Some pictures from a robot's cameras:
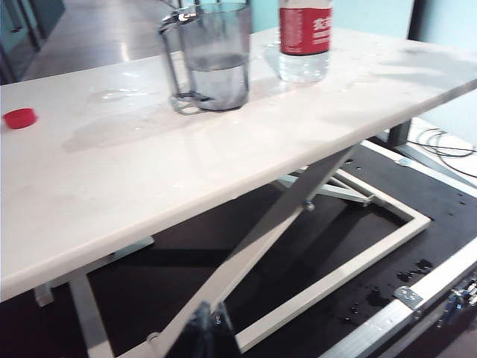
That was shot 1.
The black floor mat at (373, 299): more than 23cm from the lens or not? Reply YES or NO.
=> YES.
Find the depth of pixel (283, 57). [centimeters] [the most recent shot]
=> 45.7
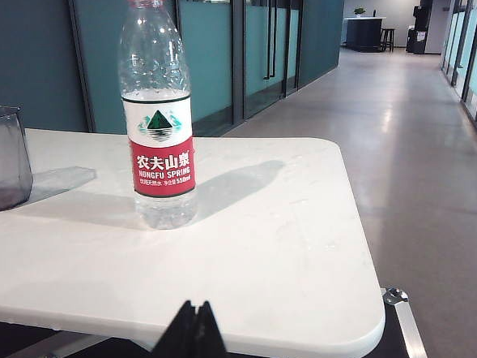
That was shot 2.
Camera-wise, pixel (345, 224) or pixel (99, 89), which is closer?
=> pixel (345, 224)
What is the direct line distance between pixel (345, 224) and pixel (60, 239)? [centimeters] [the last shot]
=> 28.0
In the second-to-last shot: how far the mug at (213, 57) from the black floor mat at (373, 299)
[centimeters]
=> 43.5
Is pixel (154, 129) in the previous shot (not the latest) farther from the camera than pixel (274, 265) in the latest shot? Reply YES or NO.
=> YES.
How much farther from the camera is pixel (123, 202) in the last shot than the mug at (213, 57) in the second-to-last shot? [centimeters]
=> 7.3
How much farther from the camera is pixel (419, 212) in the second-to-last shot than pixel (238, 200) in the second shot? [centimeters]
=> 26.6
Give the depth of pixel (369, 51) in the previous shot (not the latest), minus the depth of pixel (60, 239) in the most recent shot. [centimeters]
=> 21.7
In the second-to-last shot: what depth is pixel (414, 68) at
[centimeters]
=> 47.6
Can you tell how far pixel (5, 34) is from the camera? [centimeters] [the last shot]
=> 166.3
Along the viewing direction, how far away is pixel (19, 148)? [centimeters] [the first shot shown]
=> 34.5
